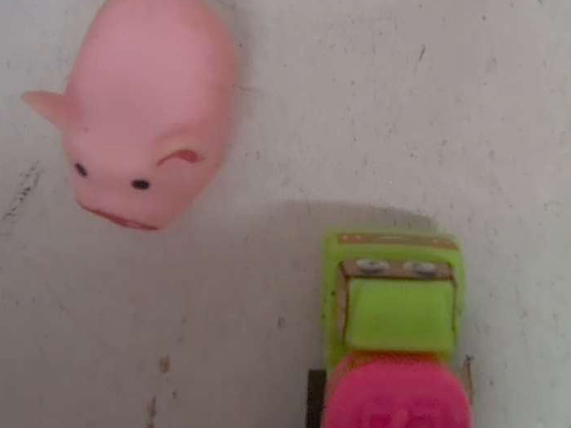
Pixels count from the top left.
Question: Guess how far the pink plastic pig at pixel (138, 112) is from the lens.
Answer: The camera is 103 mm from the pink plastic pig at pixel (138, 112).

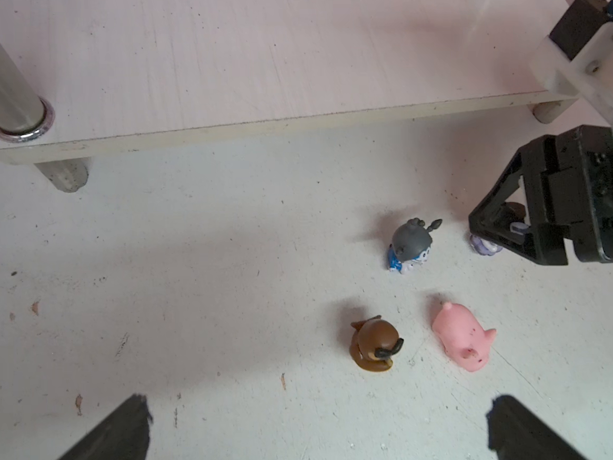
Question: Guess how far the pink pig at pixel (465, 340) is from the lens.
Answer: The camera is 251 mm from the pink pig at pixel (465, 340).

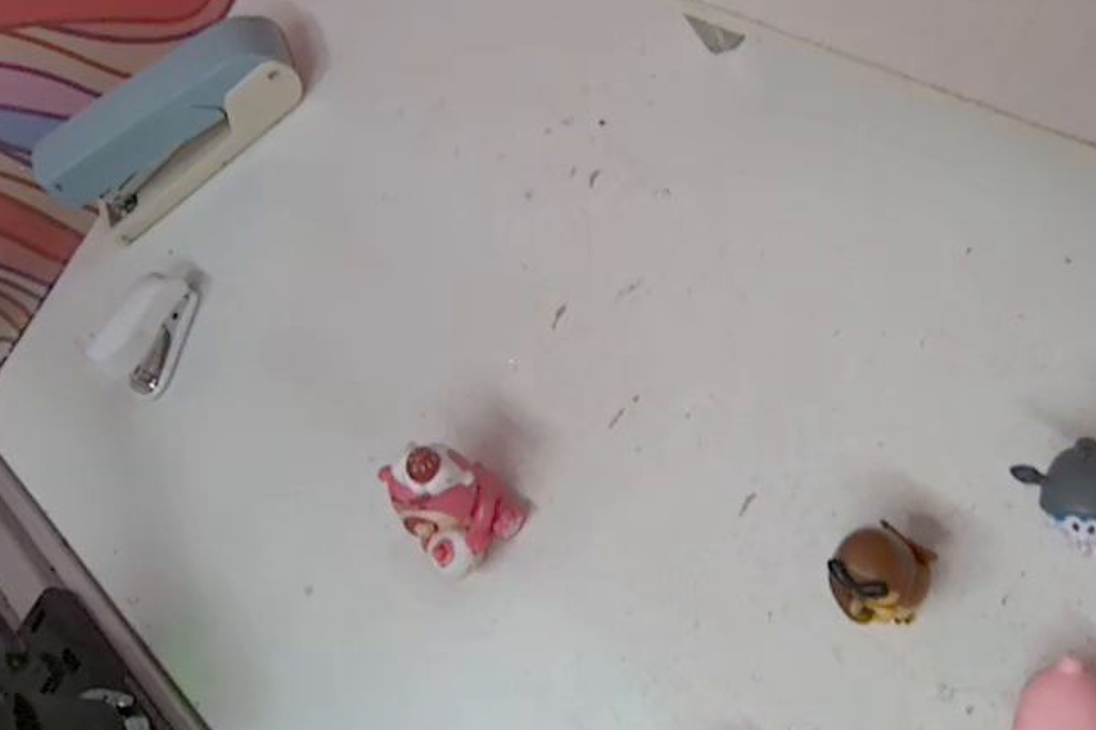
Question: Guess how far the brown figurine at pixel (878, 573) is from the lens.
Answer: The camera is 381 mm from the brown figurine at pixel (878, 573).

